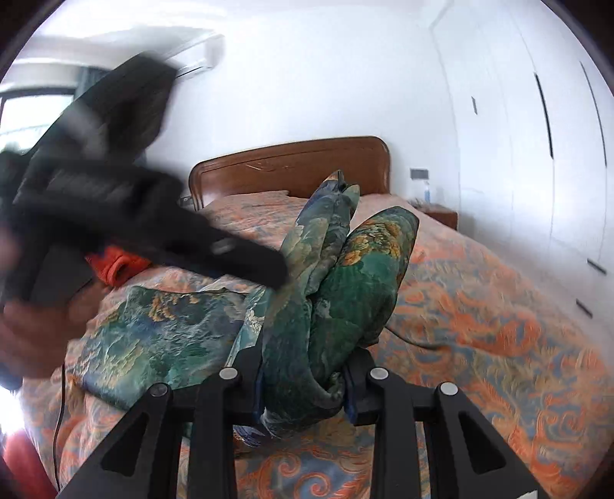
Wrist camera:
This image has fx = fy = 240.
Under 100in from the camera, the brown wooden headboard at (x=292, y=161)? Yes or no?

Yes.

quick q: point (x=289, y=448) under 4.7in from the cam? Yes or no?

No.

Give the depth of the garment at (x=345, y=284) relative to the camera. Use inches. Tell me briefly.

The z-distance from the camera to the garment at (x=345, y=284) is 3.8in.

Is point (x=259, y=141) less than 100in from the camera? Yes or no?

Yes.

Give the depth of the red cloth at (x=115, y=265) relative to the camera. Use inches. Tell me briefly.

The red cloth at (x=115, y=265) is at a depth of 23.7in.

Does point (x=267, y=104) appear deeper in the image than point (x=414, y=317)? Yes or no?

Yes.

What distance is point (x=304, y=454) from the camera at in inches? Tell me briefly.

Point (x=304, y=454) is at a depth of 6.8in.

